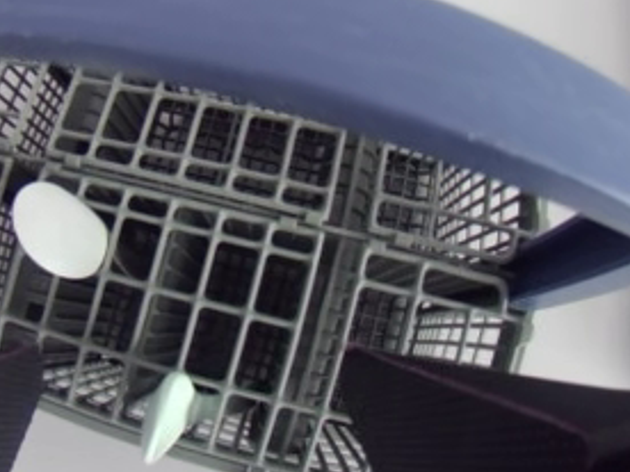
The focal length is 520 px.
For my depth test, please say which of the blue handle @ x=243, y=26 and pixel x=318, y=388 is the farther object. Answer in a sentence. As for the blue handle @ x=243, y=26 and pixel x=318, y=388, the farther away is pixel x=318, y=388.
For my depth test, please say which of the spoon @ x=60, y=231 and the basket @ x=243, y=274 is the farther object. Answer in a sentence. As for the spoon @ x=60, y=231 and the basket @ x=243, y=274, the farther away is the basket.
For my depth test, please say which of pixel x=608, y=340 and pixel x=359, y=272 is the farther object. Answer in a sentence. As for pixel x=608, y=340 and pixel x=359, y=272, the farther away is pixel x=608, y=340.
